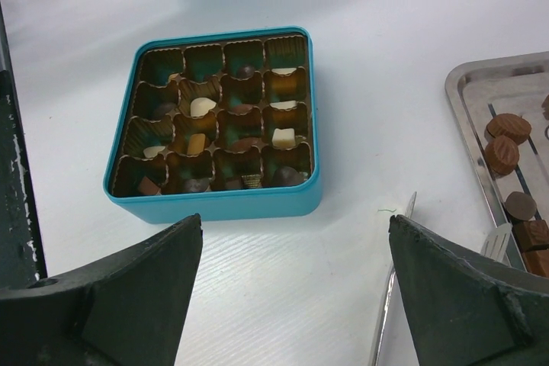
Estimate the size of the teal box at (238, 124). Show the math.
True size ≈ 18.3 cm
Endpoints: (115, 134), (316, 119)
Apparent size = √((316 - 115)² + (134 - 119)²) = 202 px
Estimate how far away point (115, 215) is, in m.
0.33
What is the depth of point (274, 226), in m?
0.30
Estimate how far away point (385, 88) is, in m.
0.36
